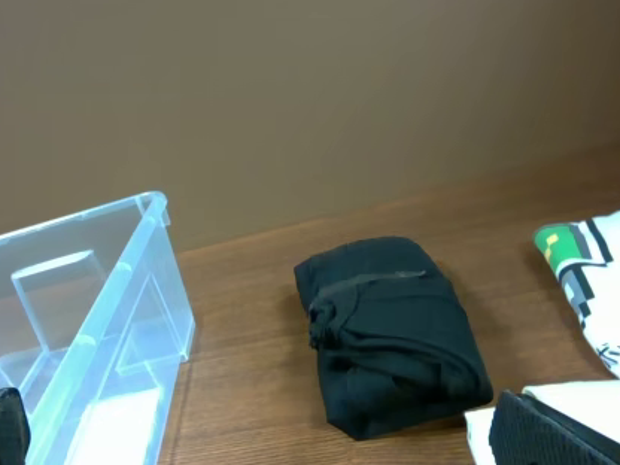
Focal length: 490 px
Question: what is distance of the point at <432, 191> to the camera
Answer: ~60.3 centimeters.

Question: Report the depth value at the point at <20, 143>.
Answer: ~57.1 centimeters.

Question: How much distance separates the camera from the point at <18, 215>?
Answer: ~61.7 centimeters.

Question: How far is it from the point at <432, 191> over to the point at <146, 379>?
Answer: ~39.4 centimeters.

